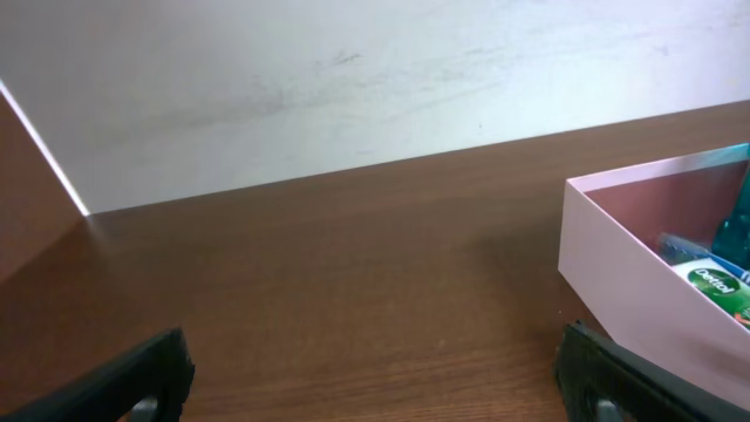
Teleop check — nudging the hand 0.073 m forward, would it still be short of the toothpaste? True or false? true
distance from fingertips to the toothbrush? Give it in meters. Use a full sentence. Measured from the fingertips, the toothbrush is 0.341 m away.
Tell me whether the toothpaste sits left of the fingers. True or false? false
